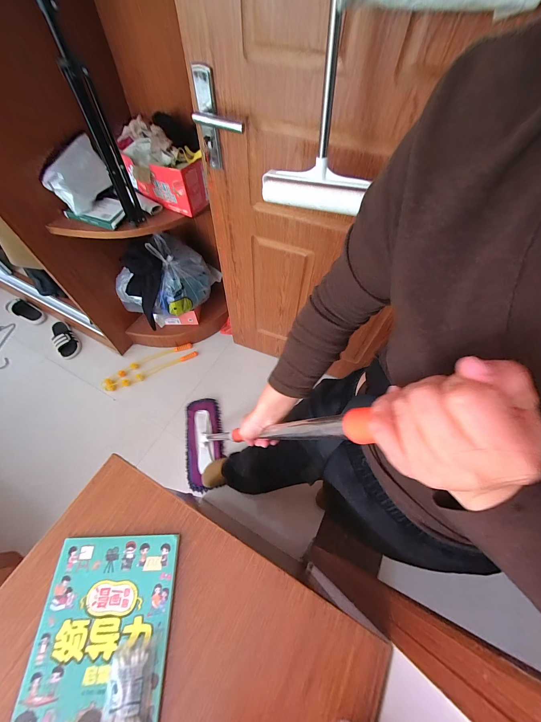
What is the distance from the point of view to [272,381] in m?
0.417

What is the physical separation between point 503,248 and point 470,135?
63 millimetres

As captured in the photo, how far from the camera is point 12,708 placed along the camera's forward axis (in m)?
0.324

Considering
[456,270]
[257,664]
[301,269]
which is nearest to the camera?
[456,270]

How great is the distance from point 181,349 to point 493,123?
146.4 centimetres

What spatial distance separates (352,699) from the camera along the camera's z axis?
332 millimetres

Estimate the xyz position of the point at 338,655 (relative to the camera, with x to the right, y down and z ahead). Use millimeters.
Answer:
(90, 389, 349)

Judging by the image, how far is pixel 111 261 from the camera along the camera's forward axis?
1134 millimetres

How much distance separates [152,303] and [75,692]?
1.105 meters

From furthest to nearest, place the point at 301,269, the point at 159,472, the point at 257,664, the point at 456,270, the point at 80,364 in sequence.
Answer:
1. the point at 80,364
2. the point at 159,472
3. the point at 301,269
4. the point at 257,664
5. the point at 456,270

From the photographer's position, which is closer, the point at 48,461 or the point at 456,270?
the point at 456,270

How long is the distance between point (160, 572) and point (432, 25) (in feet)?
3.041

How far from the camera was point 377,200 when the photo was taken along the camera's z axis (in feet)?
0.712

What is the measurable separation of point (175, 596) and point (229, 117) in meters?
0.924

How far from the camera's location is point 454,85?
14.2cm

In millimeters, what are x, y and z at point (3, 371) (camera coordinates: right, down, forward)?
(-1466, 56, 1450)

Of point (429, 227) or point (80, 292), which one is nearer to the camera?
point (429, 227)

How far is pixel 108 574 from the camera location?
376mm

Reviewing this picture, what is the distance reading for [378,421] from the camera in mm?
164

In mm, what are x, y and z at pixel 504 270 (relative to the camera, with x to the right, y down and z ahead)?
(139, -54, 157)

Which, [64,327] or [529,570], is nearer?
[529,570]

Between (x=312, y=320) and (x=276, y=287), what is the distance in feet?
2.298

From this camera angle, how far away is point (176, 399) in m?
1.368
